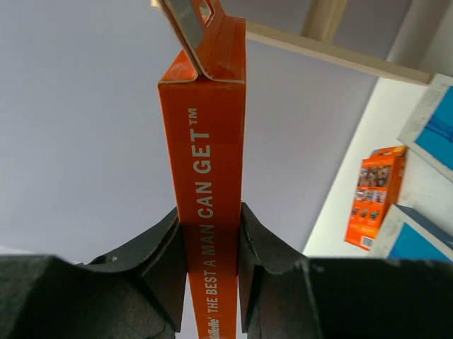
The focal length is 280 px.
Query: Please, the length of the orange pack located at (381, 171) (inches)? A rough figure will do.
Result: 8 in or so.
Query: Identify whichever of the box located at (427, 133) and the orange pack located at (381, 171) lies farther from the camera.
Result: My answer is the orange pack.
